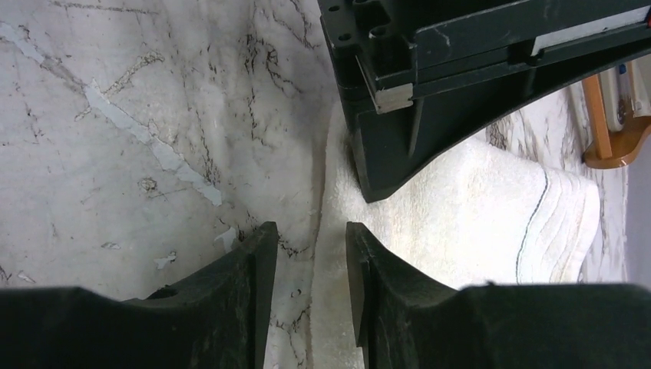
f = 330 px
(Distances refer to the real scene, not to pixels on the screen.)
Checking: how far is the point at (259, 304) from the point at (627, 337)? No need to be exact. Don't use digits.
nine centimetres
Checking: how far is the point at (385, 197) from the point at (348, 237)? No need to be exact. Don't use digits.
three centimetres
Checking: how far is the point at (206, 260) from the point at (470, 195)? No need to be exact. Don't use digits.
sixteen centimetres
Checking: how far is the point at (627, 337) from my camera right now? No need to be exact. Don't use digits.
three centimetres
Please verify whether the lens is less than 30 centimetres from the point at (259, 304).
yes
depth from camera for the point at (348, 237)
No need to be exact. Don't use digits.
sixteen centimetres
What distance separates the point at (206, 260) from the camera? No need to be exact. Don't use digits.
fourteen centimetres
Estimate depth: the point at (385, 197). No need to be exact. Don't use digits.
seventeen centimetres
